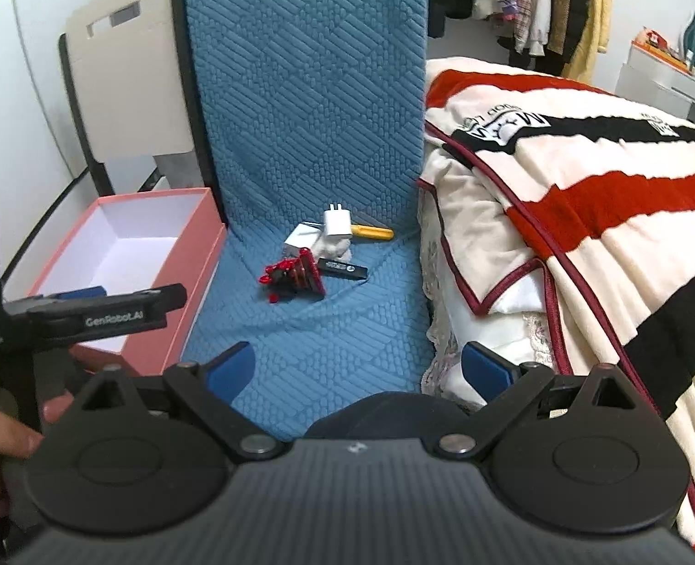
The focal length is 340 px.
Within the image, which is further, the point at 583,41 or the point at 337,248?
the point at 583,41

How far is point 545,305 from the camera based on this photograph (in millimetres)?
277

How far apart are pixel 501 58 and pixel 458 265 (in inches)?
64.52

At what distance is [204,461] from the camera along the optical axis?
50mm

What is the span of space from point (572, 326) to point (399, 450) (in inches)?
10.84

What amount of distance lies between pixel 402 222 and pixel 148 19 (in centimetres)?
57.1

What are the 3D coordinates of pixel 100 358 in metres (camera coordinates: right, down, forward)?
(-0.311, 0.099, 0.339)

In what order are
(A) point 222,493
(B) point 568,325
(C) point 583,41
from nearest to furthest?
(A) point 222,493, (B) point 568,325, (C) point 583,41

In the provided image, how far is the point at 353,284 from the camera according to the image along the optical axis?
21.12 inches

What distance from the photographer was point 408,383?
420 mm

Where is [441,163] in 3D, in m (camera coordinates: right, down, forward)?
(0.137, -0.173, 0.464)

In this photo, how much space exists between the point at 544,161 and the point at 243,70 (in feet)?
1.50

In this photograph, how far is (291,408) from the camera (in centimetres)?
40.2

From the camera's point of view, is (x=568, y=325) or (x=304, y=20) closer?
(x=568, y=325)

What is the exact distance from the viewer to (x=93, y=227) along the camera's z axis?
1.909 ft

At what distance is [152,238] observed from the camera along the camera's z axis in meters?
0.62

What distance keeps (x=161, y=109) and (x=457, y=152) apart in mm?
495

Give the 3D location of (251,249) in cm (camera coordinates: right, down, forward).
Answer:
(-17.4, -5.8, 60.0)

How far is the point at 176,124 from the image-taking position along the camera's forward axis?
487 mm

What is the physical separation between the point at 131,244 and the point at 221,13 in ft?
1.65

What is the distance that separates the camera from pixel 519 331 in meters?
0.29

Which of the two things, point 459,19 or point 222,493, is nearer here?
point 222,493

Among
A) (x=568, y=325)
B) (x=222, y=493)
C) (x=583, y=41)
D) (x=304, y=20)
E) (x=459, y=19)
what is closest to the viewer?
(x=222, y=493)
